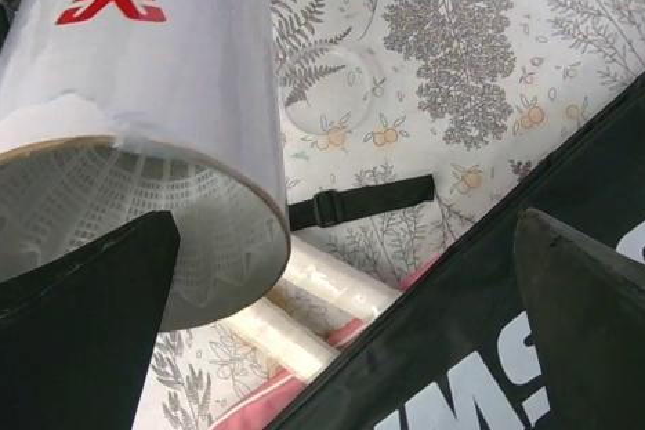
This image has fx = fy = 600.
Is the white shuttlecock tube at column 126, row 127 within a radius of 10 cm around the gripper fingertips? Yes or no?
Yes
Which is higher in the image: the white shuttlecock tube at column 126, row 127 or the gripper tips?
The white shuttlecock tube at column 126, row 127
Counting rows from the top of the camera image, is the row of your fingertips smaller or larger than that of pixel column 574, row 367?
Smaller
